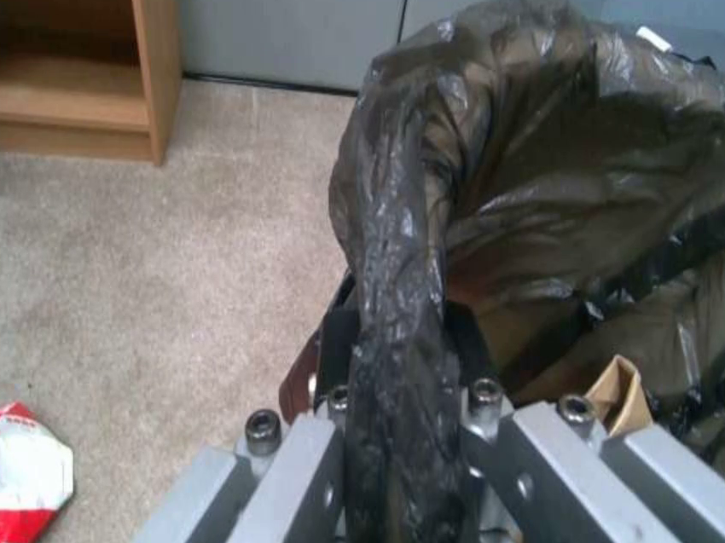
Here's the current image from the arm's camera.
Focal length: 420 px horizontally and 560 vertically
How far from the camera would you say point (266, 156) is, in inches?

About 39.1 inches

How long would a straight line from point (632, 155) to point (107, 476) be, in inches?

About 23.5 inches

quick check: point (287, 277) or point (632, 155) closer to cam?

Point (632, 155)

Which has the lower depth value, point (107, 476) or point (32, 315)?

Point (107, 476)

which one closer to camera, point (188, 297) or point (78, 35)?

Point (188, 297)

